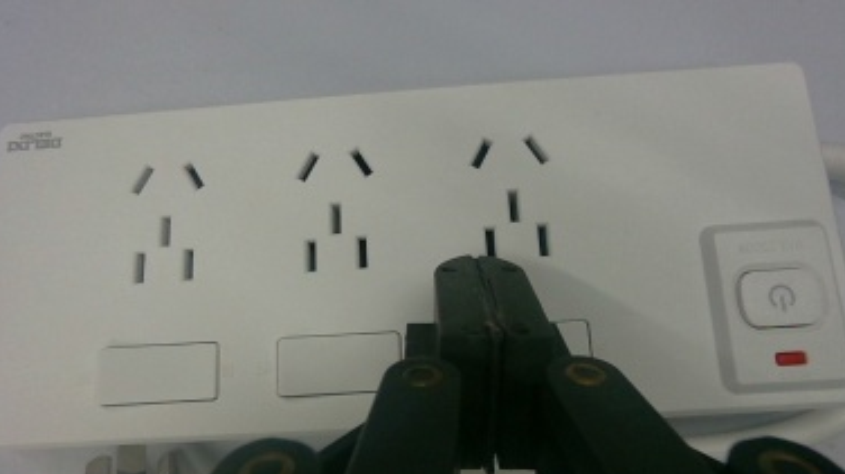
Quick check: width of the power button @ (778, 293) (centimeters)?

1.3cm.

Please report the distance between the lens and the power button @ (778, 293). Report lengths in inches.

4.3in.

